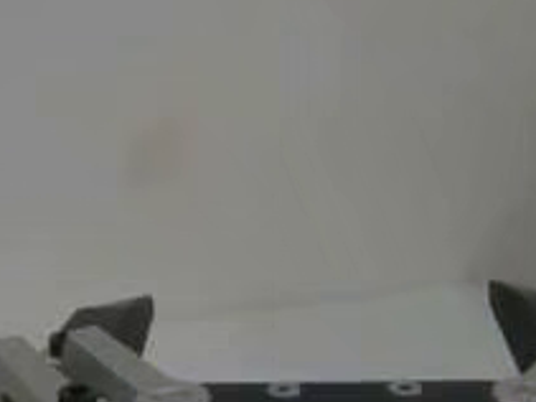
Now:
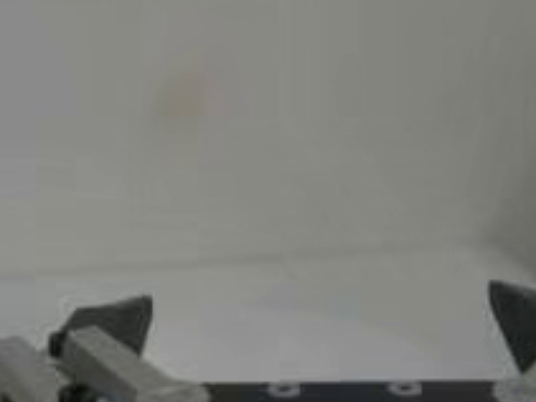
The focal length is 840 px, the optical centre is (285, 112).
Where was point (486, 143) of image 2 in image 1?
[469, 180]
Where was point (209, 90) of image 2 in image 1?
[187, 138]
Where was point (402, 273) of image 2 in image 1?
[389, 317]
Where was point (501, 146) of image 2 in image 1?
[485, 182]
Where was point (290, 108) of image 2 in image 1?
[270, 153]
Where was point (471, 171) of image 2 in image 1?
[455, 209]
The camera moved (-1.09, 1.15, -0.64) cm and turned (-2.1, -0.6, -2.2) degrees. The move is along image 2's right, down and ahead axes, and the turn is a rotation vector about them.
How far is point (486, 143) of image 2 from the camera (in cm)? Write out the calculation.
In image 1: (469, 180)
Lens distortion: small
Corrected for the turn = (469, 180) rotated by (2.1, 0.6, 2.2) degrees = (476, 156)
Parallax in y = 156 - 143 = 13 px
Pixels from centre = 156 - 112 = 44 px
Depth = (focal length * move down - pixels from centre * move ahead) / parallax = (840 * 1.15 - 44 * (-0.64)) / 13 = (966 - (-28.16)) / 13 = 994.16 / 13 = 76.5 cm
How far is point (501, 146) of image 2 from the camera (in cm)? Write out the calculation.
In image 1: (485, 182)
Lens distortion: small
Corrected for the turn = (485, 182) rotated by (2.1, 0.6, 2.2) degrees = (492, 159)
Parallax in y = 159 - 146 = 13 px
Pixels from centre = 159 - 112 = 47 px
Depth = (focal length * move down - pixels from centre * move ahead) / parallax = (840 * 1.15 - 47 * (-0.64)) / 13 = (966 - (-30.08)) / 13 = 996.08 / 13 = 76.6 cm
